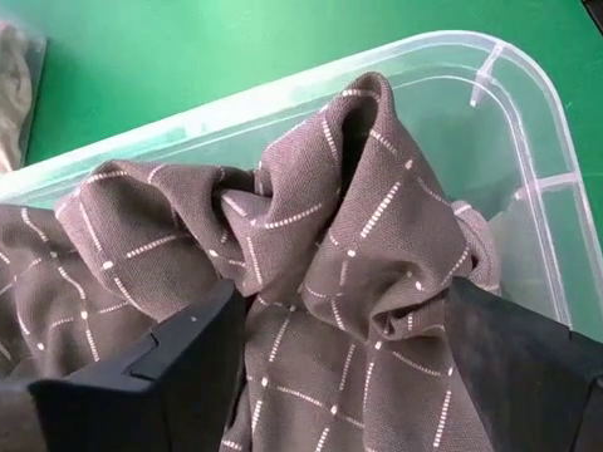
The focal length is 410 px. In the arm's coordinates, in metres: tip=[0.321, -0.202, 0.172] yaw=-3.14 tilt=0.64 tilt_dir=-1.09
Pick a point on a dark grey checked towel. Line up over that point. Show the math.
Dark grey checked towel: at (314, 239)
Spot straight below the gripper: (371, 305)
Gap right in the image ≈ -0.014 m
Gap up in the image ≈ 0.022 m
Image right, in the arm's axes = (cos(yaw), sin(yaw)) = (cos(-3.14), sin(-3.14)) = (-1.000, -0.002)
Image up, in the arm's axes = (-sin(yaw), cos(yaw)) = (0.002, -1.000)
Move = gap right × image right + gap up × image up = -0.014 × (-1.000, -0.002) + 0.022 × (0.002, -1.000) = (0.014, -0.022) m
Target = tip + move = (0.321, -0.202) + (0.014, -0.022) = (0.335, -0.224) m
Length of the move = √(0.014² + (-0.022)²) = 0.026 m
Lined up already (within 0.02 m)? 0.026 ≥ 0.02, so no
